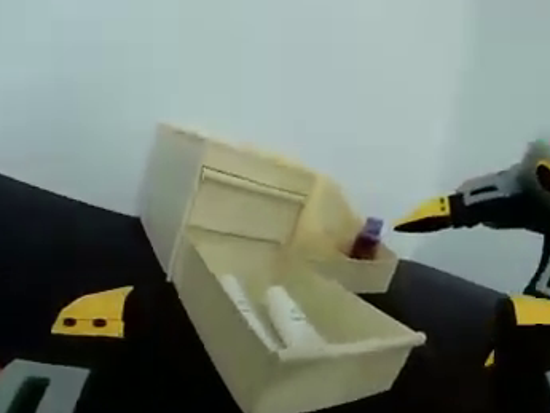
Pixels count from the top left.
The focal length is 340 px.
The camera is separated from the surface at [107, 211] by 458 millimeters.
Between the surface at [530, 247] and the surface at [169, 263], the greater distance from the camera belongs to the surface at [530, 247].
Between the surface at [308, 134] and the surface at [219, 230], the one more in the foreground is the surface at [219, 230].
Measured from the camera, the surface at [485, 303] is 561 millimeters away.
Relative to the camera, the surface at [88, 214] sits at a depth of 406 millimeters.
